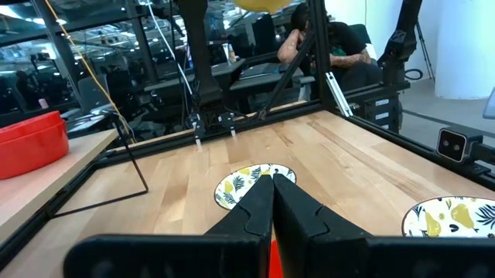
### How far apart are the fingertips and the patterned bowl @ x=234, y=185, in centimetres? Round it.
I'd put it at 30 centimetres.

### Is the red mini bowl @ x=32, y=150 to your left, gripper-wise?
yes

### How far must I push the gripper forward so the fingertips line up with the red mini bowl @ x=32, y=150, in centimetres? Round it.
Something like 20 centimetres.

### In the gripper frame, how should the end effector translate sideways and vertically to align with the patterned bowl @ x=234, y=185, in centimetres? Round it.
It's 3 centimetres to the left and 15 centimetres down in the gripper's frame.

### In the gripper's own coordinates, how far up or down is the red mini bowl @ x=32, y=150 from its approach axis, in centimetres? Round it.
In the tool frame, the vertical correction needed to align with the red mini bowl @ x=32, y=150 is 7 centimetres down.

